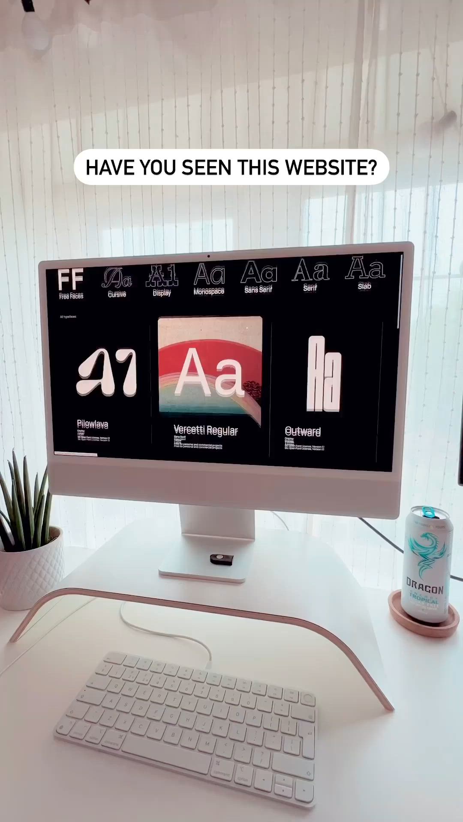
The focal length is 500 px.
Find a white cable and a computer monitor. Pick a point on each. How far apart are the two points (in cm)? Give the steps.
White cable: pixel (164, 634), depth ≈ 70.6 cm
Computer monitor: pixel (230, 384), depth ≈ 65.4 cm
Difference across the image ≈ 36.5 cm
Depth difference = 70.6 - 65.4 = 5.2 cm
Straight-line distance = √(difference across the image² + depth difference²) = √(36.5² + 5.2²) = 36.9 cm
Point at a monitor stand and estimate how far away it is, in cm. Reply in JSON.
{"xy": [211, 543], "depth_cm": 73.1}
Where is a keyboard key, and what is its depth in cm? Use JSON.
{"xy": [167, 754], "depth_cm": 51.6}
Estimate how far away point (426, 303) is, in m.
0.820
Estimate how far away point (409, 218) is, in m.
0.809
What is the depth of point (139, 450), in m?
0.685
